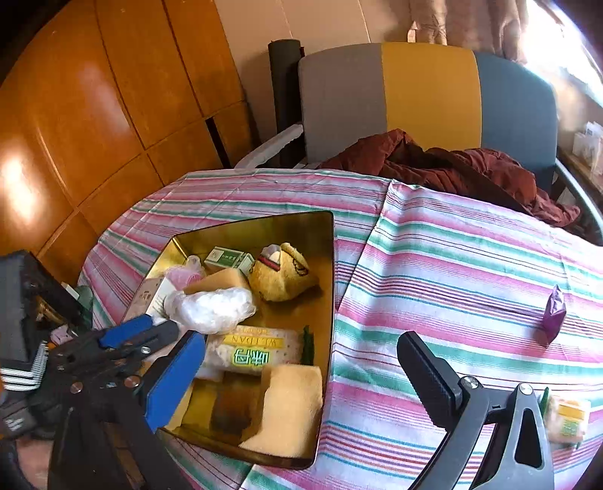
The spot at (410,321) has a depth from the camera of 217 millimetres.
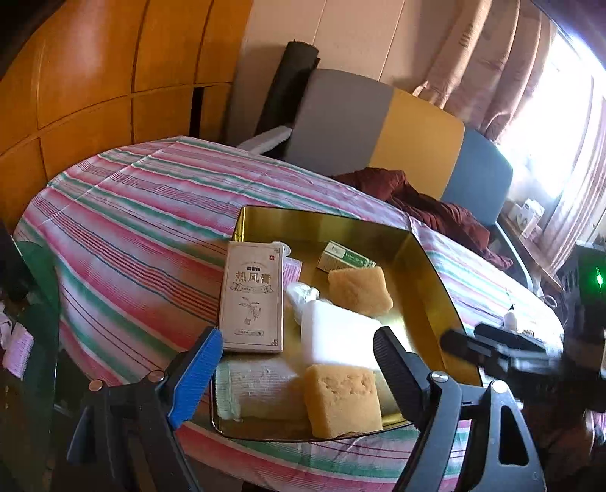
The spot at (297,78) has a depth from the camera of 848 millimetres.
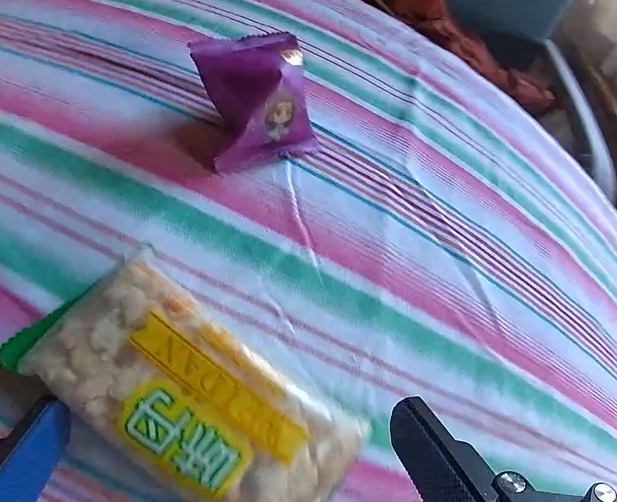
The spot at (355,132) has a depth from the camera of 203 millimetres.
